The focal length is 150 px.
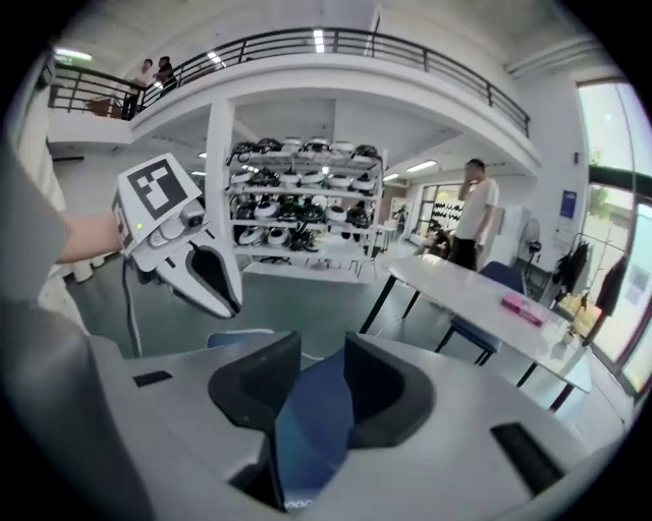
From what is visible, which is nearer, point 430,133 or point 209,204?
point 209,204

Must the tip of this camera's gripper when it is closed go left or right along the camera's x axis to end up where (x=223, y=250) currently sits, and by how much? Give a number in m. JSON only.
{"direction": "left", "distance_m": 0.129}

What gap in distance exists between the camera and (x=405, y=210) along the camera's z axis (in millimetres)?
5888

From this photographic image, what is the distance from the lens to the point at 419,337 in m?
1.255

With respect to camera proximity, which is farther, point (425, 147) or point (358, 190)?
point (425, 147)

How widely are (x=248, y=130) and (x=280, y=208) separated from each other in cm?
250.8

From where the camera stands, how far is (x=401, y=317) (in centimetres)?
152.4

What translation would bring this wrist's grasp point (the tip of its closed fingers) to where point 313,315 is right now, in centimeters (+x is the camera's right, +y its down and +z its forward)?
(-12.0, 54.1, 139.6)

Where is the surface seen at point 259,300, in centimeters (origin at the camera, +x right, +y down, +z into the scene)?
(-75.1, 48.8, 162.6)

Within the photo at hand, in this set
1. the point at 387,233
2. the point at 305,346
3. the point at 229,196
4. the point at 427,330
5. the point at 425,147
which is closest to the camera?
the point at 305,346

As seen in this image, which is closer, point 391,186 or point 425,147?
point 425,147

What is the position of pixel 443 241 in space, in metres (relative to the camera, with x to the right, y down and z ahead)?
(3.090, -0.420, 3.444)

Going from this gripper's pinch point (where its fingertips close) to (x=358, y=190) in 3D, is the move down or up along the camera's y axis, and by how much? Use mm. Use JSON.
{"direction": "up", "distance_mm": 912}

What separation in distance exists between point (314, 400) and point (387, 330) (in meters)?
1.140

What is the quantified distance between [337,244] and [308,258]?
108.3 centimetres

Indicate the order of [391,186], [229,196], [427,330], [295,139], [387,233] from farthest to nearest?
[391,186]
[387,233]
[229,196]
[295,139]
[427,330]

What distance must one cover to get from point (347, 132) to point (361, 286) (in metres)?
3.279

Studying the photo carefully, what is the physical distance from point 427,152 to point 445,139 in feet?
2.426

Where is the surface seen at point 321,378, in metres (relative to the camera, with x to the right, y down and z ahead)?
(-0.017, 0.483, 0.523)

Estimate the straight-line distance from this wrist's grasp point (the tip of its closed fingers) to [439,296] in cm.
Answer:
68.8

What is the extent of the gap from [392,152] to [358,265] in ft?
10.973

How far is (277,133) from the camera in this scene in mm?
3042

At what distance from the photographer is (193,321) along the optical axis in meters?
1.140

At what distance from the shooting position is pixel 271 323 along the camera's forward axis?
1341 mm

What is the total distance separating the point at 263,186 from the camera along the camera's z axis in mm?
1833

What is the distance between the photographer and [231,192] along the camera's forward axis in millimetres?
1725

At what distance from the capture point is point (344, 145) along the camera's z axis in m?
1.604
